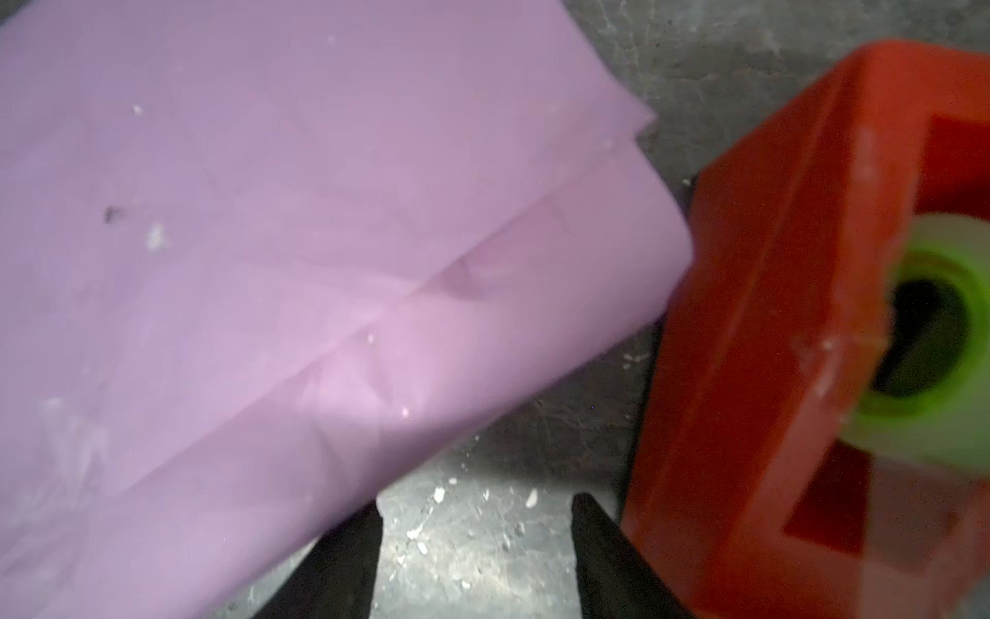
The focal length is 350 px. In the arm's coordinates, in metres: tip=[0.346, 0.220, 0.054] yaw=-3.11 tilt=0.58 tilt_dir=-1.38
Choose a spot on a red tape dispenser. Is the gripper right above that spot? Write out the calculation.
Red tape dispenser: at (777, 321)
Going straight down, the gripper lands at: (482, 457)
Gap right in the image ~ 0.072 m
Gap up in the image ~ 0.046 m
Image right, in the arm's axes = (cos(yaw), sin(yaw)) = (cos(-3.11), sin(-3.11)) = (-1.000, -0.032)
Image up, in the arm's axes = (-sin(yaw), cos(yaw)) = (0.032, -1.000)
Move = gap right * image right + gap up * image up = 0.072 * (-1.000, -0.032) + 0.046 * (0.032, -1.000) = (-0.071, -0.048) m
Goal = tip + move = (0.346, 0.220) + (-0.071, -0.048) = (0.275, 0.172) m
Length of the move = sqrt((-0.071)**2 + (-0.048)**2) = 0.086 m
Lined up (within 0.02 m)? 0.086 >= 0.02, so no
